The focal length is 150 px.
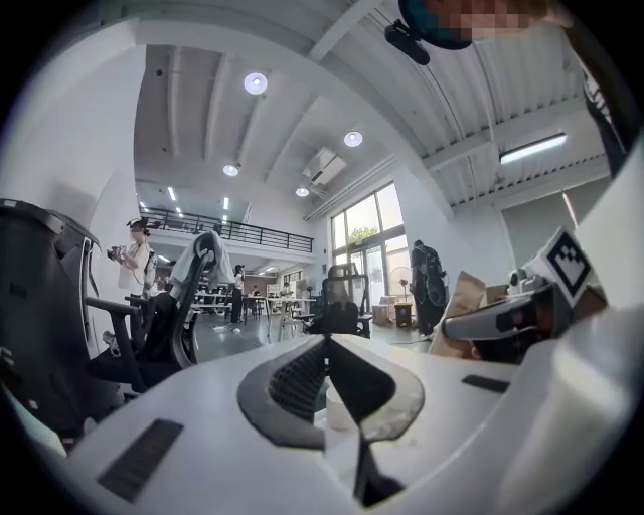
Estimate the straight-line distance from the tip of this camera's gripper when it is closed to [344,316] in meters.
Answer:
1.375

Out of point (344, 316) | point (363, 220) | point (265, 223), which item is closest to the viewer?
point (344, 316)

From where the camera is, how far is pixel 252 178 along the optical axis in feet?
18.354

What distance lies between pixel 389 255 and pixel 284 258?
386.5cm

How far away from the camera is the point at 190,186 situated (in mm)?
4375

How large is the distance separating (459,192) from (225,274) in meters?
3.906

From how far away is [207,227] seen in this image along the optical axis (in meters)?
4.584

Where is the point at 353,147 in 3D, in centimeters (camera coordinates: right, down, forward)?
(98.9, -359.1, 423.6)

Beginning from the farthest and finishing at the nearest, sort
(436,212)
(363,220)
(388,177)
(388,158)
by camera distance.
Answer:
1. (363,220)
2. (388,177)
3. (388,158)
4. (436,212)

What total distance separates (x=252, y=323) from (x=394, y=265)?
4.281m

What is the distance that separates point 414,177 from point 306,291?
4.988 m

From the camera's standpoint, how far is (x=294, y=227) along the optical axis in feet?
21.623

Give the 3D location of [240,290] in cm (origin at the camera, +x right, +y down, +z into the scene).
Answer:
(-221.2, 87.5, 375.2)

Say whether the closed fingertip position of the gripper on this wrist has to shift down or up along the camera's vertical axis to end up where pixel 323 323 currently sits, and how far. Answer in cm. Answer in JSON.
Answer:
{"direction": "down", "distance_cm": 51.1}

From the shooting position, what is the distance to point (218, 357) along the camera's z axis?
145.4 centimetres

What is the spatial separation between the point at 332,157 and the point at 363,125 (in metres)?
3.621

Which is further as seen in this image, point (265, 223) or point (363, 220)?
point (265, 223)

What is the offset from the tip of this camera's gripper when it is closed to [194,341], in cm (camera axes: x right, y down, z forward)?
(-70.6, 40.3, 50.5)

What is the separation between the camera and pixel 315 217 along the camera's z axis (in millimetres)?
6531

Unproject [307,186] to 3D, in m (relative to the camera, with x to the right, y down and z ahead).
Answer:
(-0.612, -2.778, 5.564)

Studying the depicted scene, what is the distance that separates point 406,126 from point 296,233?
18.860 feet

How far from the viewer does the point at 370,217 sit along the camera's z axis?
489.3 cm

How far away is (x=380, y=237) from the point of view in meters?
4.527

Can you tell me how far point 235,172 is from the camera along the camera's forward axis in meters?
4.262

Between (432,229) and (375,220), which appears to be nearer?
(432,229)

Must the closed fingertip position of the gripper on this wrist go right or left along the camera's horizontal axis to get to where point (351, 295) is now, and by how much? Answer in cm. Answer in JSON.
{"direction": "right", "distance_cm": 27.5}

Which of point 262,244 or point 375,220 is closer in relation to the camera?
point 375,220
